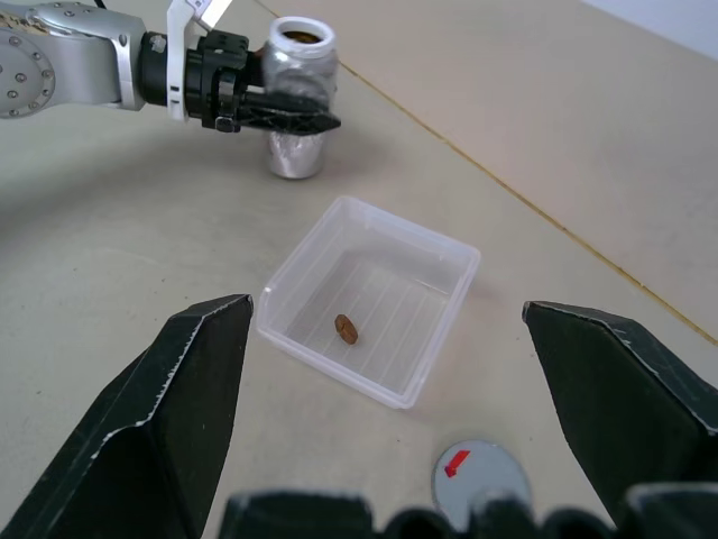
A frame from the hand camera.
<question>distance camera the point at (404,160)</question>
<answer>39.6 centimeters.</answer>
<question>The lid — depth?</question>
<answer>24.6 centimeters.</answer>
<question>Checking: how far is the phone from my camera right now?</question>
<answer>Not in view.</answer>
